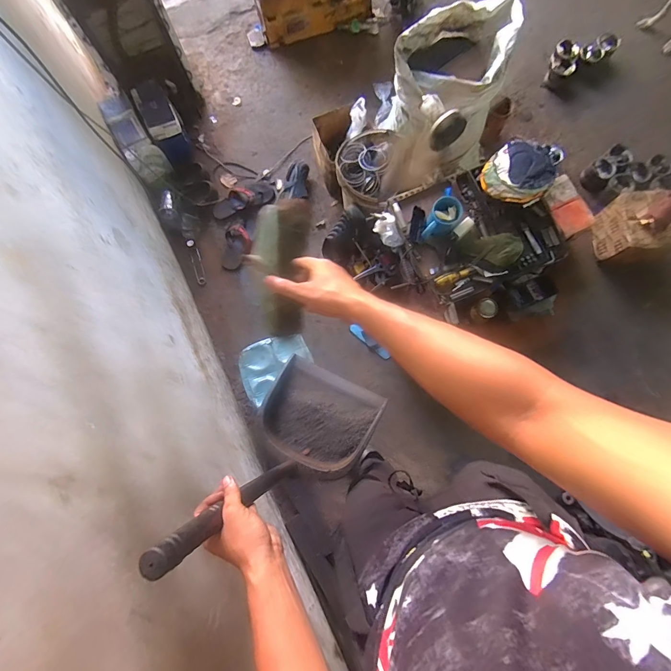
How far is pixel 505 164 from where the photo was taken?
100.3 cm

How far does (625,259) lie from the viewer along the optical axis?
1328mm

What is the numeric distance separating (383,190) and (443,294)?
426 mm

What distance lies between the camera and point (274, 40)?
1.61 m

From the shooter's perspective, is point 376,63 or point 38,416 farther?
point 376,63

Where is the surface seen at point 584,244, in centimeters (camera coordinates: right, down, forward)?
(97.4, -35.5, 141.8)

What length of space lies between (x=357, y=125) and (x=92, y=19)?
956 mm

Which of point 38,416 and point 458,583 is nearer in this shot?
point 458,583

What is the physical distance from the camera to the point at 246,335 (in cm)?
144.4

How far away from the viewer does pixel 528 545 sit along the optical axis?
0.34 meters

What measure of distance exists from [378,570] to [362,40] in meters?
2.02

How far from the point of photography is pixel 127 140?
1358mm

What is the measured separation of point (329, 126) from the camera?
1384 mm

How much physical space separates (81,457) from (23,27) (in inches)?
52.35

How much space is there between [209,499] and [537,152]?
1169 mm

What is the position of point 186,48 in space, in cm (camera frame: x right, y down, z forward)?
(-68.9, -132.4, 167.3)

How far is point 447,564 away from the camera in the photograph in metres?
0.34

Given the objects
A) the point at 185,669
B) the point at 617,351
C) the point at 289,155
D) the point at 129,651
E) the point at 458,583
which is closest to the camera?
the point at 458,583

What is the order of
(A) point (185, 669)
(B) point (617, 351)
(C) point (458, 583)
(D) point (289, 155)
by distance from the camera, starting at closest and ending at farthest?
1. (C) point (458, 583)
2. (A) point (185, 669)
3. (B) point (617, 351)
4. (D) point (289, 155)

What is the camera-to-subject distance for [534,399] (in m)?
0.33

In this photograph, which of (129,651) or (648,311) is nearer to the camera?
(129,651)

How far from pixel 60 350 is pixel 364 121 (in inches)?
50.29

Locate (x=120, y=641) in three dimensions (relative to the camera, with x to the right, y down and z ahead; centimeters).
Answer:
(-25.6, 36.4, 43.1)
